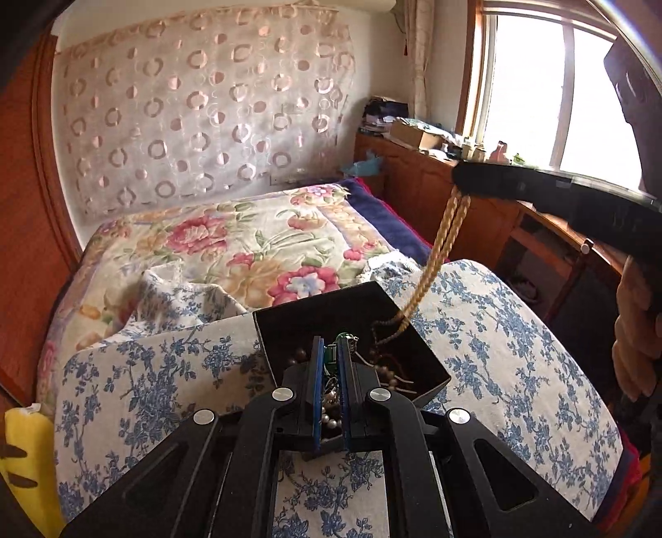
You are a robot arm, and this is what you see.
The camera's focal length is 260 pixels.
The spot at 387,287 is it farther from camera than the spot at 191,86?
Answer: No.
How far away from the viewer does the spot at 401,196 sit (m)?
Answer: 1.708 m.
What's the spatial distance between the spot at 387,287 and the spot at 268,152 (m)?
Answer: 1.820 m.
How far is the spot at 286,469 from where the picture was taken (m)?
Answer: 0.164 m.
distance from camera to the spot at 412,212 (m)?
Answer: 1.663 m.
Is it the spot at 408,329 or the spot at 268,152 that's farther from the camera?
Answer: The spot at 268,152.
